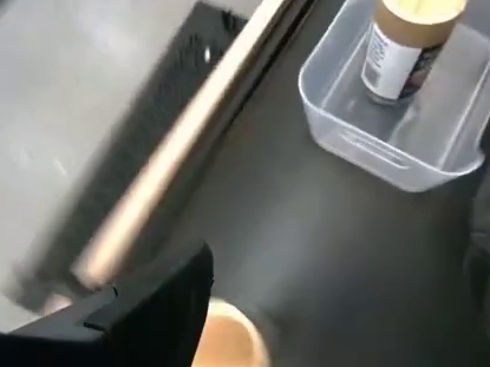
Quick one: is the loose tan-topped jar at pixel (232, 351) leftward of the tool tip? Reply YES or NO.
YES.

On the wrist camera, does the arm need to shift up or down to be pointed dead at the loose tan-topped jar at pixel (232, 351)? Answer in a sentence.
To point straight at the loose tan-topped jar at pixel (232, 351), the robot's hand shifts in its camera picture down.

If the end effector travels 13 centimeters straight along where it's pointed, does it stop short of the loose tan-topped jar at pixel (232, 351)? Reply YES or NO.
NO.

